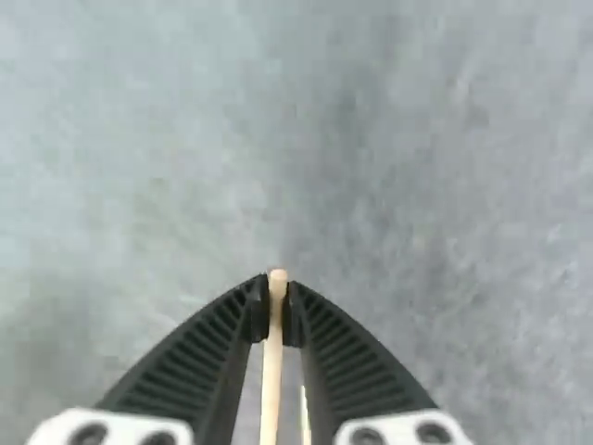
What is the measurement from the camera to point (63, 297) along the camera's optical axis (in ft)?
0.92

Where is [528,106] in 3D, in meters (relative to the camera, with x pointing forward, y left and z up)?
(0.225, -0.119, 0.063)

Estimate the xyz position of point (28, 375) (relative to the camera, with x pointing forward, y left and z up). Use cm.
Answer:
(28.4, 18.9, -10.4)

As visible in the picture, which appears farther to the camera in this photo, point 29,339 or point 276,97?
point 29,339

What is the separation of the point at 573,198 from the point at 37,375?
347 mm

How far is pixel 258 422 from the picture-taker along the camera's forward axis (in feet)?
0.82

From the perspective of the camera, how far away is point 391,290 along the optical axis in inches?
9.28

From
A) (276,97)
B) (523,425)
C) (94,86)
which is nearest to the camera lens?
(523,425)

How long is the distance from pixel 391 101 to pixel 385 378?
185 millimetres

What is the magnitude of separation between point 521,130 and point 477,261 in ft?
0.24

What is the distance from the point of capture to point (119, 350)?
0.890ft

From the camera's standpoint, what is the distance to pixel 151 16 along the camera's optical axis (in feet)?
0.90

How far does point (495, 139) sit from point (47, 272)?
294 millimetres

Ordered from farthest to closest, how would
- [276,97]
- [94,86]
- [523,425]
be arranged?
[94,86] > [276,97] > [523,425]

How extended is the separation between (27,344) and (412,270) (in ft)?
0.86

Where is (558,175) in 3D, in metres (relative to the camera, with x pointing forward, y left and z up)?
(0.220, -0.132, 0.025)

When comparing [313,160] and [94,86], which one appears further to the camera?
[94,86]

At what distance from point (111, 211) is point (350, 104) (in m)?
0.17

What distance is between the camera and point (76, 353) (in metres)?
0.28

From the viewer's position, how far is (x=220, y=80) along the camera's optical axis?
0.26 meters

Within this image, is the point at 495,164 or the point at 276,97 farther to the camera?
the point at 276,97

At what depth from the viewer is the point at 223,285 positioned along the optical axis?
25.6 cm

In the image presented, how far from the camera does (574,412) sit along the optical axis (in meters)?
0.21
